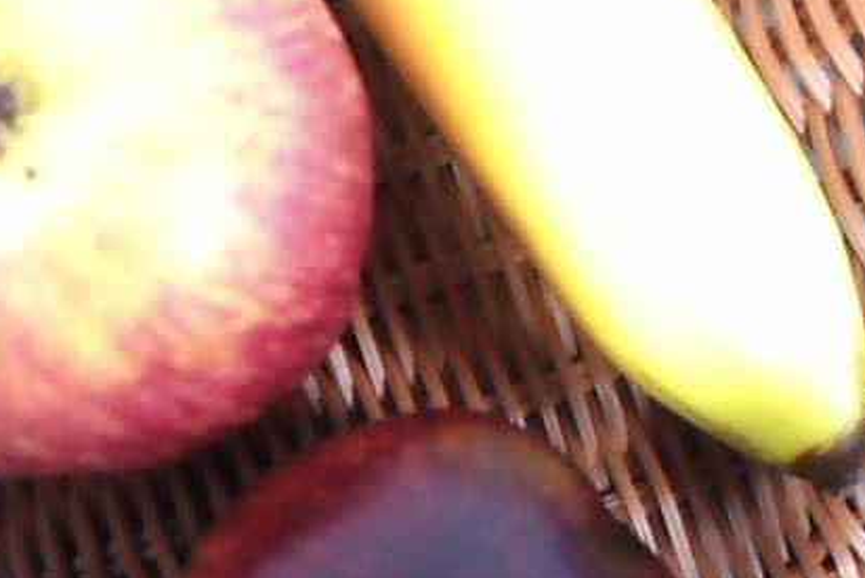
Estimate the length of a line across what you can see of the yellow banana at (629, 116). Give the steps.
Actual size ≈ 3.5 cm
Edge pixels: (497, 208), (738, 42)
Size in pixels = √((738 - 497)² + (208 - 42)²) = 293 px
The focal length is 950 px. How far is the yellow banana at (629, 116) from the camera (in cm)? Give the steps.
Depth = focal length · actual size / size in pixels = 950 · 3.5 / 293 = 11.3 cm
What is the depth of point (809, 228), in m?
0.114
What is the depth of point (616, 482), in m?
0.151
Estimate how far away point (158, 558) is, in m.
0.149
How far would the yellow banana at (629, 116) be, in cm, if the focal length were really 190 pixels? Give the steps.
Depth = focal length · actual size / size in pixels = 190 · 3.5 / 293 = 2.3 cm
